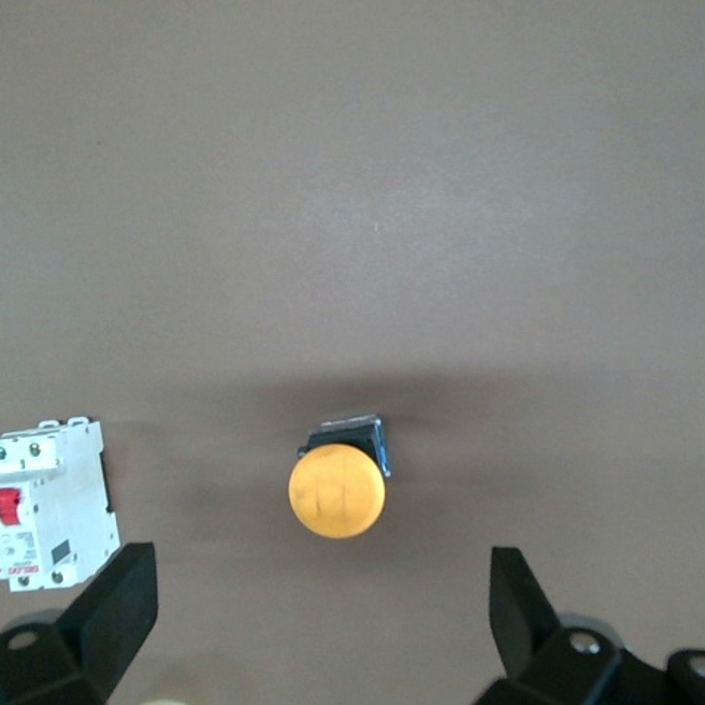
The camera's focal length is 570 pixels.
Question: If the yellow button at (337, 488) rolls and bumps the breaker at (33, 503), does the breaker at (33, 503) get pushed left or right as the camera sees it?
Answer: left

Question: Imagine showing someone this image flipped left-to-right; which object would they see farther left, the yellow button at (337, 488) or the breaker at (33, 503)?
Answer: the yellow button

